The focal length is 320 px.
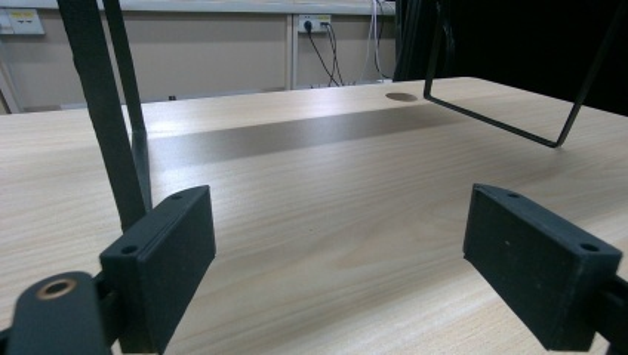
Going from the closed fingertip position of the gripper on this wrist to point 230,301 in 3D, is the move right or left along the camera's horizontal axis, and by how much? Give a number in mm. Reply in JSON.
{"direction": "left", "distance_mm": 42}

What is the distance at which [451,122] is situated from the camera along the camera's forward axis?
1.060ft

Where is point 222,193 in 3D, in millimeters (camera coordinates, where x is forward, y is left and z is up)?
(189, 53, -8)

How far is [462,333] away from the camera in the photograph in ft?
0.378

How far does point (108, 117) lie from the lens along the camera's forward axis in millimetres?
107

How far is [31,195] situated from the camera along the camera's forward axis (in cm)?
17.8

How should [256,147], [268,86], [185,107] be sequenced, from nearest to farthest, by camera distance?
1. [256,147]
2. [185,107]
3. [268,86]

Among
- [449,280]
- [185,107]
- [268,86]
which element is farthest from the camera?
[268,86]

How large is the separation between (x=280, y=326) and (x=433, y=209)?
11.3 cm

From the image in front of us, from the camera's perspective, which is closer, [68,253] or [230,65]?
[68,253]

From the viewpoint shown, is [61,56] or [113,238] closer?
[113,238]

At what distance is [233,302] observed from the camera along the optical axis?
0.403 ft

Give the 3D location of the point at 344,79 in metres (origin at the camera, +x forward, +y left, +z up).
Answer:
(1.650, -0.157, 0.512)

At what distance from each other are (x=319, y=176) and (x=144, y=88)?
1297 millimetres

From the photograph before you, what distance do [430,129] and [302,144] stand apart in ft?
0.422

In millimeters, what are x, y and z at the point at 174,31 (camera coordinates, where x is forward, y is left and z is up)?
(1215, 530, 560)

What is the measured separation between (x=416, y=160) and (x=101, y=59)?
0.203 m

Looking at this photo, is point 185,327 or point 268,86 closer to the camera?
point 185,327

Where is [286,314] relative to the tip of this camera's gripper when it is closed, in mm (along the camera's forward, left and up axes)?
(6, 20, -43)

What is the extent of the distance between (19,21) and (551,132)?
1.475 metres

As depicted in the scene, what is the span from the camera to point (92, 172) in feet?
0.670

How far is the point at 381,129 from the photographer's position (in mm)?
294

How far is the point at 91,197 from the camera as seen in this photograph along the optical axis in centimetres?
18.0

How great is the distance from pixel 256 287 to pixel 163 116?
0.229 m

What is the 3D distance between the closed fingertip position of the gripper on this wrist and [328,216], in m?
0.062

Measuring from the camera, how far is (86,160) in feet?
0.716

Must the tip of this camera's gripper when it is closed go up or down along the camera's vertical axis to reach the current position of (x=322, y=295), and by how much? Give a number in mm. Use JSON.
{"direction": "down", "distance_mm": 39}
